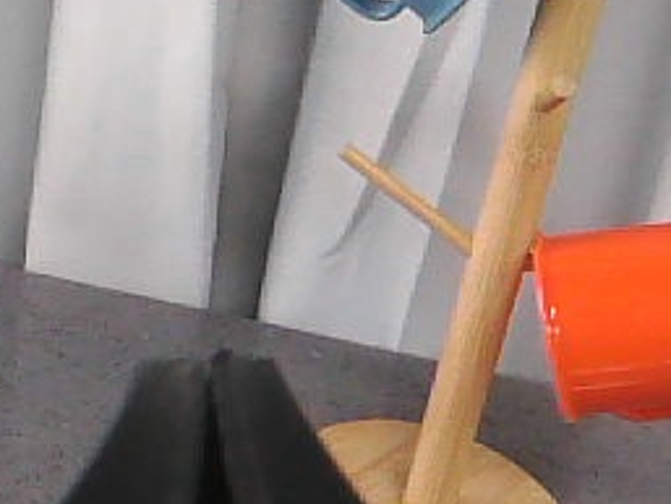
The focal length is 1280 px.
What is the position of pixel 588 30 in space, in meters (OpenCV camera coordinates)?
(0.088, -0.078, 0.457)

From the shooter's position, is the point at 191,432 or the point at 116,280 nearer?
the point at 191,432

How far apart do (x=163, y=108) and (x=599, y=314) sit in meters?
0.258

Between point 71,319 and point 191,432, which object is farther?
point 71,319

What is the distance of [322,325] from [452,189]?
110mm

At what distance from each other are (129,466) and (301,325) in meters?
0.619

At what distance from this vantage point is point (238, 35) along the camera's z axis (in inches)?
25.63

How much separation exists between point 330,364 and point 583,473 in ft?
0.441

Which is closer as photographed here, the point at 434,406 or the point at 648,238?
the point at 648,238

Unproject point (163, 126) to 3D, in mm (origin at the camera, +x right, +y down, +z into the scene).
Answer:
(-88, -64, 650)

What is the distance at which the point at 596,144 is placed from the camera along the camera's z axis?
0.666 m

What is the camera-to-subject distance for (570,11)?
45.1cm

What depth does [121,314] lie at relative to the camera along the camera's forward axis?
2.238ft

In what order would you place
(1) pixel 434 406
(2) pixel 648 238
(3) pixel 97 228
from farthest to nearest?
(3) pixel 97 228, (1) pixel 434 406, (2) pixel 648 238

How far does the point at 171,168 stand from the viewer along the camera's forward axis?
66.2 centimetres

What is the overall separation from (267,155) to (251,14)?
8.1cm

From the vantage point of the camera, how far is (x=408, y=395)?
26.50 inches

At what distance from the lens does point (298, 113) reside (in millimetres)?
663

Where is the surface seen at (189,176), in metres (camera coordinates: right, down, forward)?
(-0.076, -0.039, 0.663)

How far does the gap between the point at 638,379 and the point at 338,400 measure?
19.6cm

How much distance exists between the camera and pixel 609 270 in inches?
19.47

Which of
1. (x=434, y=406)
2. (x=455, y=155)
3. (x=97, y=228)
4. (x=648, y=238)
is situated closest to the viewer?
(x=648, y=238)

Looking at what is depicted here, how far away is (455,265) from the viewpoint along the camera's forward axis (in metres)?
0.679
